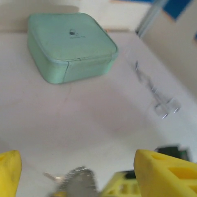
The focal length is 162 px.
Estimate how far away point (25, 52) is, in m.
0.529
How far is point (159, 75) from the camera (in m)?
0.658
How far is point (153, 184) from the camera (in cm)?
7.2
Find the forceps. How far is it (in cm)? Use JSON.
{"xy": [165, 109], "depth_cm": 55.0}
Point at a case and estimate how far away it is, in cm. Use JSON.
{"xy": [67, 40], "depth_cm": 47.2}
